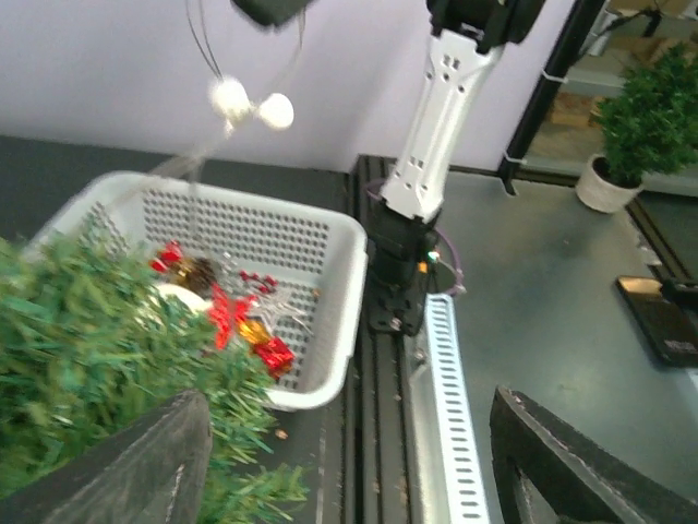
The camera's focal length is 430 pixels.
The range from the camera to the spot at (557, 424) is 74 millimeters.
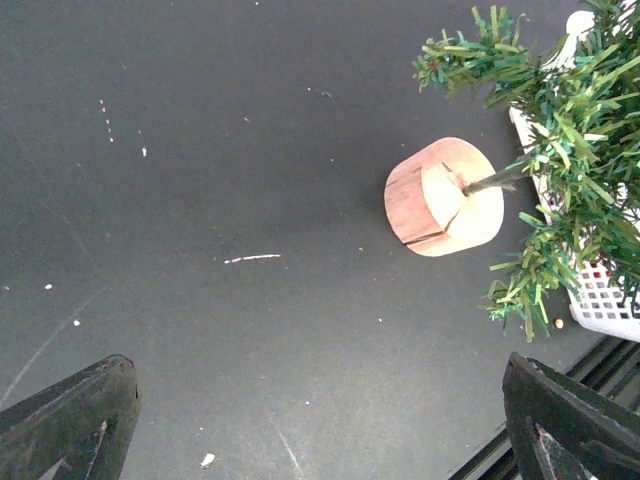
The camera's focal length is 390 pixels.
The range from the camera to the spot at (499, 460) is 348 millimeters.
